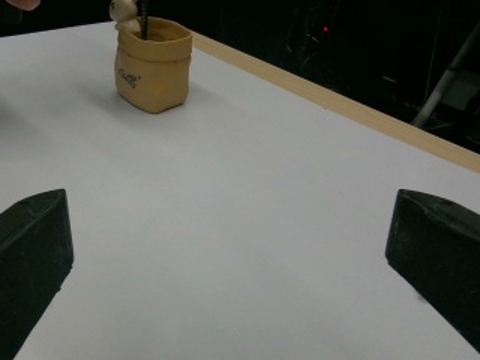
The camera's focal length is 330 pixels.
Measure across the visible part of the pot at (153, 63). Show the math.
True size ~ 7.5 cm
Opposite edges: (116, 62), (188, 68)
Size in pixels = sqrt((188 - 116)**2 + (68 - 62)**2) = 72 px
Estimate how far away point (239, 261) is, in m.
0.216
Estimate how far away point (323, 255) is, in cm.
22.5
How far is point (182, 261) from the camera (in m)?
0.212
